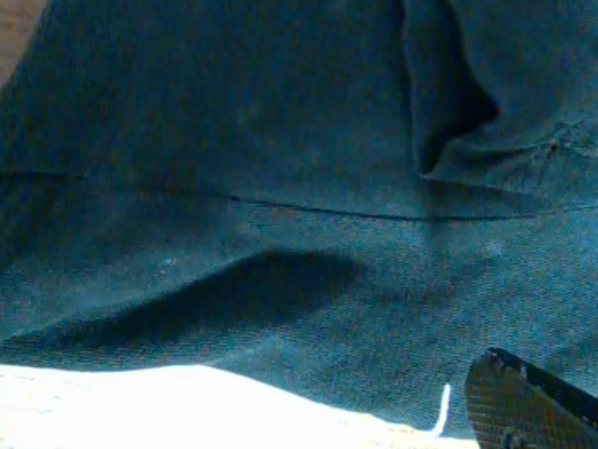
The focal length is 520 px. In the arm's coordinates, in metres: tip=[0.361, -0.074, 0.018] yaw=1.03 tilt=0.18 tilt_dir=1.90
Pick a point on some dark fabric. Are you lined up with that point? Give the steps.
Dark fabric: pixel (337, 162)
Spot straight below the gripper: (207, 306)
Offset right in the image ≈ 0.029 m
Offset up in the image ≈ 0.034 m
Image right, in the arm's axes = (cos(yaw), sin(yaw)) = (cos(1.03), sin(1.03)) = (0.515, 0.857)
Image up, in the arm's axes = (-sin(yaw), cos(yaw)) = (-0.857, 0.515)
Move = offset right * image right + offset up * image up = 0.029 * (0.515, 0.857) + 0.034 * (-0.857, 0.515) = (-0.014, 0.042) m
Target = tip + move = (0.361, -0.074) + (-0.014, 0.042) = (0.347, -0.032) m
Length of the move = sqrt((-0.014)^2 + 0.042^2) = 0.044 m
Lined up (within 0.02 m)? 0.044 >= 0.02, so no
